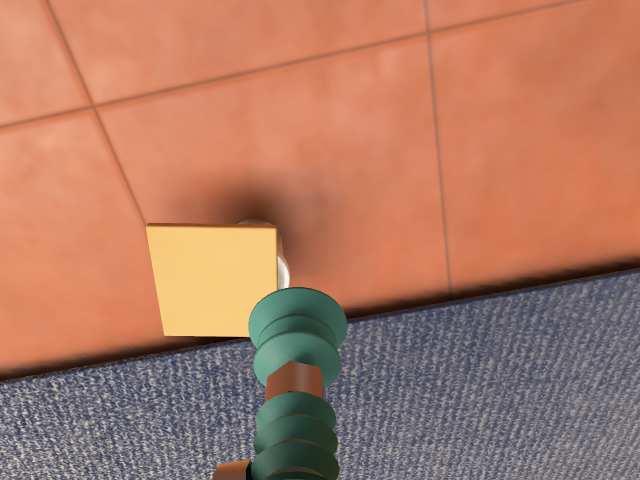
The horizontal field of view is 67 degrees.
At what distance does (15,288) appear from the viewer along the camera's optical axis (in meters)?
0.53

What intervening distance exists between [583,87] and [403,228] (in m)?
0.21

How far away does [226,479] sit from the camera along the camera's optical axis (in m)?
0.09

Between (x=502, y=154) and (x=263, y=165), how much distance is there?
0.750ft

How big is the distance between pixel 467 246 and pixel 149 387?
39.6cm

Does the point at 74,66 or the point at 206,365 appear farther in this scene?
the point at 206,365

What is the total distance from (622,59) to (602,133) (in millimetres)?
66

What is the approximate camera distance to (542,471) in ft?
2.19

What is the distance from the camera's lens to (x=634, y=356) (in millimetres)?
564

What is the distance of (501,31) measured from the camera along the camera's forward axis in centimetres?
40.9

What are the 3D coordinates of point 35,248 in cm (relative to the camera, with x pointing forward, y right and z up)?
(50.2, -29.4, -0.9)

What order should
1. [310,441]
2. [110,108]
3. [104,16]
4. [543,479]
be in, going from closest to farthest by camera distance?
1. [310,441]
2. [104,16]
3. [110,108]
4. [543,479]

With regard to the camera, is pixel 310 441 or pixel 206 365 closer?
pixel 310 441

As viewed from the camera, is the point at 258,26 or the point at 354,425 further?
the point at 354,425

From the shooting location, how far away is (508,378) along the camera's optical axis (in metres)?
0.58

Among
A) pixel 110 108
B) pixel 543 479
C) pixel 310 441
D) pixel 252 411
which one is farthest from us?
pixel 543 479

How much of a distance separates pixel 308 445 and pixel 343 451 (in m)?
0.60

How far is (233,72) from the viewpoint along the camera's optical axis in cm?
42.0

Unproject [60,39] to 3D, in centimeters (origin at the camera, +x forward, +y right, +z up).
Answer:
(40.3, -21.5, 16.6)

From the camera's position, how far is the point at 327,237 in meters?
0.51

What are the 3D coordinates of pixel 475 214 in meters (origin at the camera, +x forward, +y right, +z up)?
(0.496, 0.159, 0.026)

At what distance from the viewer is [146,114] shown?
436 millimetres

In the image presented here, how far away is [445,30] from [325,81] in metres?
0.11
